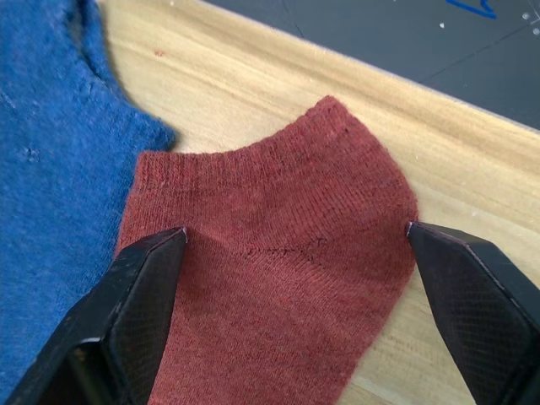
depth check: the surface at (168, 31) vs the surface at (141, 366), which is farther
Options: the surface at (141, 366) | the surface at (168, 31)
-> the surface at (168, 31)
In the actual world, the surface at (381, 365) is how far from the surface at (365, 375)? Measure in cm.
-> 0.6cm
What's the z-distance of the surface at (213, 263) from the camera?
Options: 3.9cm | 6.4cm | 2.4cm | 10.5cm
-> 10.5cm
